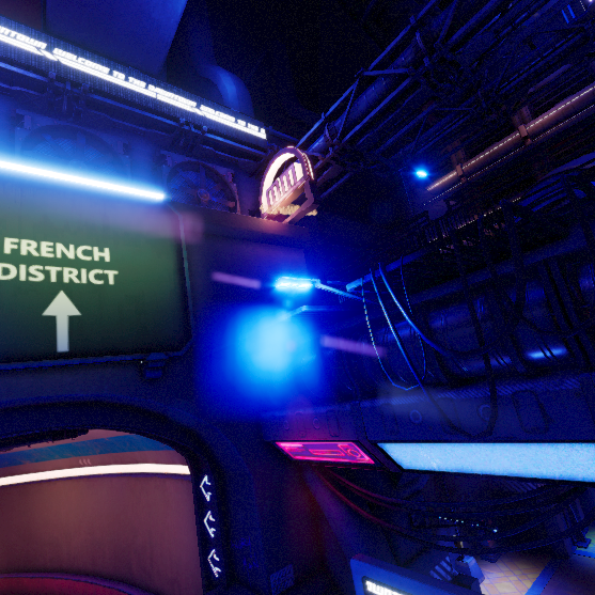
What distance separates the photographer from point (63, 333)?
914 centimetres

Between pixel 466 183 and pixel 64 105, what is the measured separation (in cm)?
2864

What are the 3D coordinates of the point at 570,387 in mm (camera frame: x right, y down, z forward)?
(4419, 1465, 5649)

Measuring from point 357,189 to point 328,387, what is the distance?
16.8 metres

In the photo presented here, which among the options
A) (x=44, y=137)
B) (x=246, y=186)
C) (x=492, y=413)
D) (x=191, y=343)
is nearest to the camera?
(x=492, y=413)

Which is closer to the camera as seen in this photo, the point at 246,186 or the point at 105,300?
the point at 105,300

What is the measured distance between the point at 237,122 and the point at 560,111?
22644 millimetres

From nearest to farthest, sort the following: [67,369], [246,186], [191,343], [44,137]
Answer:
[67,369]
[191,343]
[44,137]
[246,186]

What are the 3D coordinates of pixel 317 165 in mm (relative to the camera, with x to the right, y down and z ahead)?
(966, -6512, 17169)

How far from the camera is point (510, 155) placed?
27431 mm

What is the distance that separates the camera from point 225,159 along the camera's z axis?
19.0 metres

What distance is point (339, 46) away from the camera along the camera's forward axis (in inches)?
1442

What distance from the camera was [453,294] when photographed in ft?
25.6

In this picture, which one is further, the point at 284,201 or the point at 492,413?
the point at 284,201

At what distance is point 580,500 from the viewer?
21764mm

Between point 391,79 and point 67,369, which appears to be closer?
point 67,369

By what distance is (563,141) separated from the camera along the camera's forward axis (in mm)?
25670

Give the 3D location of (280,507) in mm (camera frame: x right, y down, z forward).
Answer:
(-635, 7605, 12059)

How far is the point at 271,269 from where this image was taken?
609 inches

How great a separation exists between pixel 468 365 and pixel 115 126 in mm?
17092

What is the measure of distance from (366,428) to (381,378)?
1.42 meters

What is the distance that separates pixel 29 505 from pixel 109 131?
29.2 meters

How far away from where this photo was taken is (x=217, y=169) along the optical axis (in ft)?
59.5
